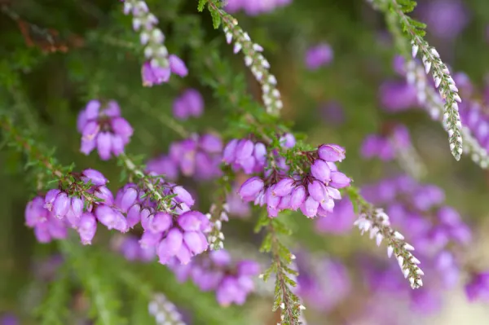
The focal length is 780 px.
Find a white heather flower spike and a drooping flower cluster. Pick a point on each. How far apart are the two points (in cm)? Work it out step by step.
White heather flower spike: pixel (444, 94), depth: about 19.3 cm
Drooping flower cluster: pixel (301, 186), depth: about 19.6 cm
Offset in the image plane: about 4.2 cm
Depth offset = 19.6 - 19.3 = 0.3 cm
Straight-line distance = sqrt(offset in the image plane^2 + depth offset^2) = sqrt(4.2^2 + 0.3^2) = 4.2 cm
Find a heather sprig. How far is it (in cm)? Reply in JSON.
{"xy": [389, 235], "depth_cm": 20.2}
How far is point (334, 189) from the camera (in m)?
0.199
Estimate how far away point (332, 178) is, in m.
0.198
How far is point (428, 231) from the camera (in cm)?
28.7
